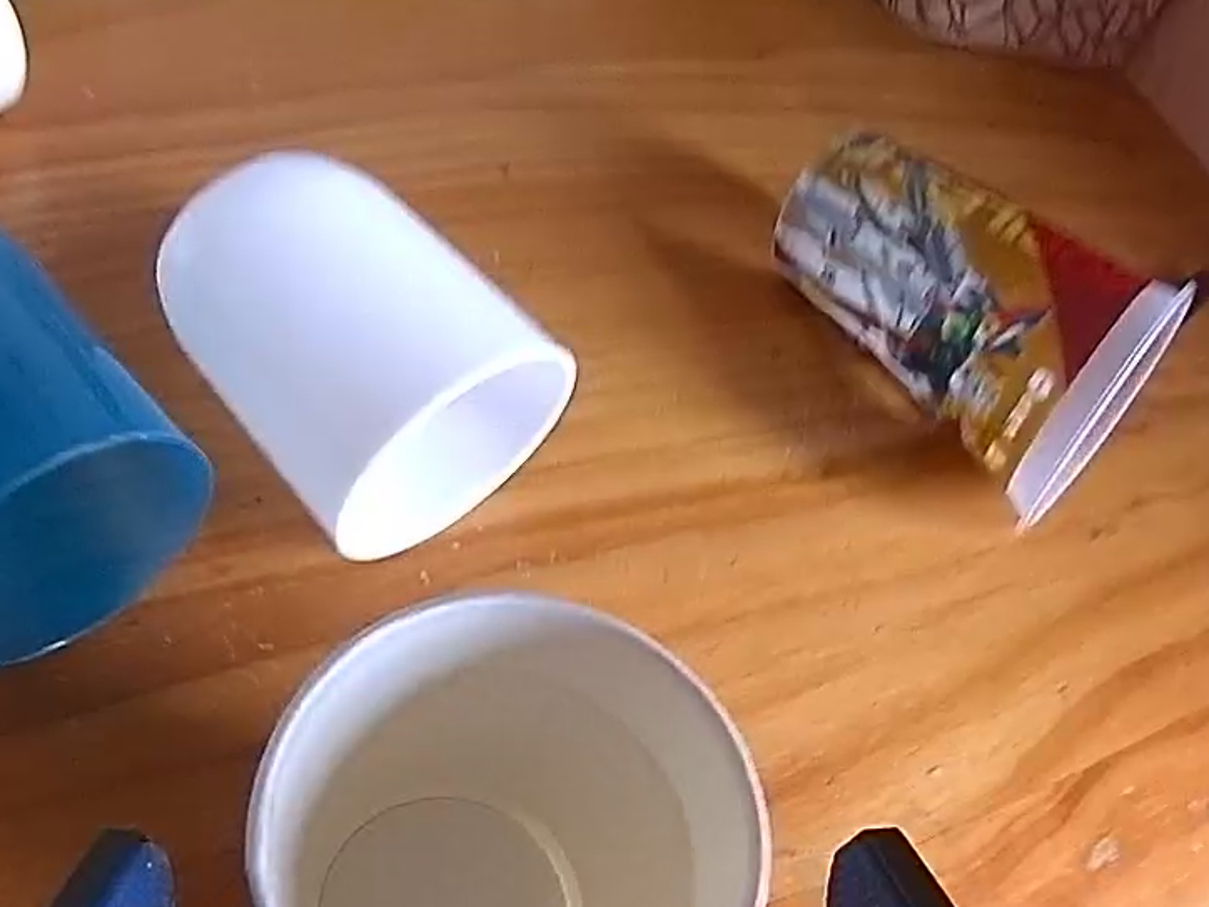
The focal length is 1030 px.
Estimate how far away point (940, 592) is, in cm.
26.7
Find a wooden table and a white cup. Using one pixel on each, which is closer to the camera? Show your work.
Wooden table: pixel (822, 660), depth: about 25.0 cm
White cup: pixel (363, 376), depth: about 20.2 cm
Compare the depths: 20.2 < 25.0
Closer: white cup
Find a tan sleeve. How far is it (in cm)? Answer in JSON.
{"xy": [508, 847], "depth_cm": 21.0}
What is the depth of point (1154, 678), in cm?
26.9
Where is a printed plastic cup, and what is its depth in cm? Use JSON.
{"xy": [981, 309], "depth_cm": 24.3}
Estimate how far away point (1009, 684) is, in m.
0.257
